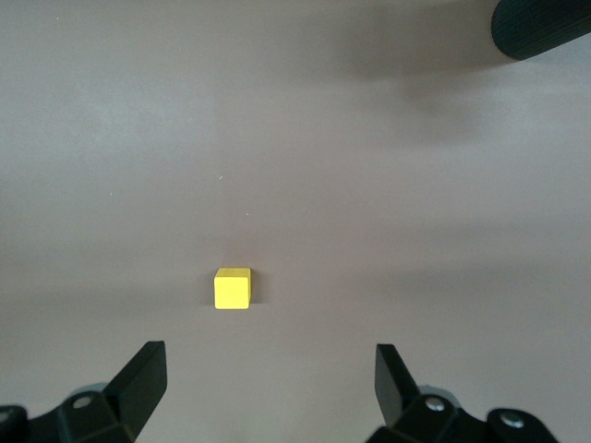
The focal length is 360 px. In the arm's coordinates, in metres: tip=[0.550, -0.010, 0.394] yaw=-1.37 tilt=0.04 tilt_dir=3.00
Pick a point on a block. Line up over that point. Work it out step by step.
Block: at (233, 281)
Where the gripper would land: (291, 222)
Offset right in the image ≈ -0.087 m
Offset up in the image ≈ -0.079 m
Image right, in the arm's axes = (cos(yaw), sin(yaw)) = (cos(-1.37), sin(-1.37)) = (0.199, -0.980)
Image up, in the arm's axes = (-sin(yaw), cos(yaw)) = (0.980, 0.199)
Move = offset right * image right + offset up * image up = -0.087 * (0.199, -0.980) + (-0.079) * (0.980, 0.199) = (-0.095, 0.070) m
Goal = tip + move = (0.550, -0.010) + (-0.095, 0.070) = (0.455, 0.060) m
Length of the move = sqrt((-0.095)^2 + 0.070^2) = 0.118 m
Lined up before the move (within 0.02 m)? 0.118 >= 0.02, so no
